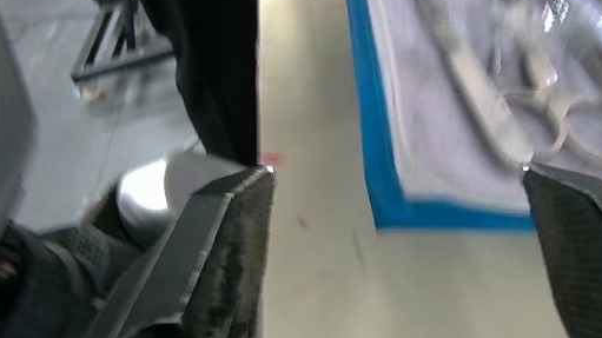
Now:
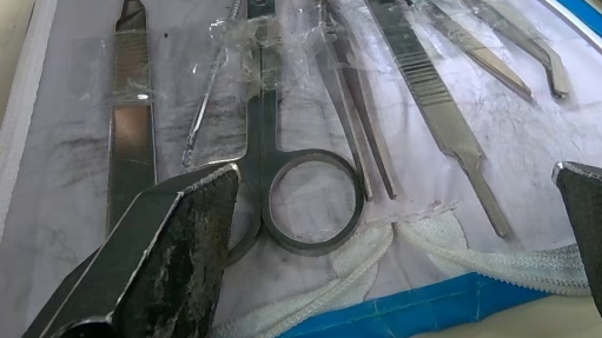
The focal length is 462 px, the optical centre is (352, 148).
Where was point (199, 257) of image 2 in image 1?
on the gripper
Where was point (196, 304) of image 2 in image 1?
on the gripper
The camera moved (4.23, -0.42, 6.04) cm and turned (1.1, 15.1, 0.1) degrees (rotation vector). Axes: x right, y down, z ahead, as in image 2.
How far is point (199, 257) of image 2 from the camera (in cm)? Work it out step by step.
Match in image 1: it moves with the camera, so can't triangulate
Depth by eye ≈ 7.8 cm
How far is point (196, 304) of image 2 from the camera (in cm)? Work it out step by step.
Match in image 1: it moves with the camera, so can't triangulate
Depth by eye ≈ 7.7 cm
